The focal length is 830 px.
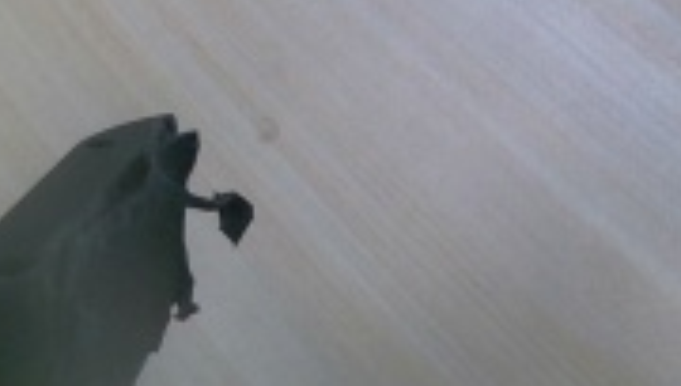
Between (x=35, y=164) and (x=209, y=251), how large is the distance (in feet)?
0.177

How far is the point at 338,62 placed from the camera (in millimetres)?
193

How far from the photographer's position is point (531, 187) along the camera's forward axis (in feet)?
0.581

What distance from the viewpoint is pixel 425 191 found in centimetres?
18.4

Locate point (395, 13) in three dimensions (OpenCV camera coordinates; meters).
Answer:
(0.013, -0.042, 0.190)

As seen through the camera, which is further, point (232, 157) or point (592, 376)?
point (232, 157)

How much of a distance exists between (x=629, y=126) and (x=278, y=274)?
0.085m

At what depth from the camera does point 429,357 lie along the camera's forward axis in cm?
18.0

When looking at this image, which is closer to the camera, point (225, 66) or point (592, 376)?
point (592, 376)

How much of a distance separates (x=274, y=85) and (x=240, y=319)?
0.055 m

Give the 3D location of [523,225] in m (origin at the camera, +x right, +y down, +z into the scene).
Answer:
(0.040, 0.007, 0.177)

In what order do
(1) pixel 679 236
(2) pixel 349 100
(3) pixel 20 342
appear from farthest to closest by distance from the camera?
(2) pixel 349 100, (1) pixel 679 236, (3) pixel 20 342

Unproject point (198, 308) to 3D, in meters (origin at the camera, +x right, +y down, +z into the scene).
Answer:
(-0.032, 0.026, 0.196)

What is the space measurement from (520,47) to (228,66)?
0.070 m

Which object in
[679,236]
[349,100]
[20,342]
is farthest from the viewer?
[349,100]

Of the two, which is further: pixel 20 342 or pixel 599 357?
pixel 599 357

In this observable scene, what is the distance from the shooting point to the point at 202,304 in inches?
7.72

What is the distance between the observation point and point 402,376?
7.14 inches

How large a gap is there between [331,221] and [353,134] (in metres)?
0.021

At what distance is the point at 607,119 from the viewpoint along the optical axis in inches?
6.84

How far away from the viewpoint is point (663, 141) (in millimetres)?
170

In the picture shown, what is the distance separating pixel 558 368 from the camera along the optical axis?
0.172m

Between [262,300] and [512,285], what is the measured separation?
0.057m
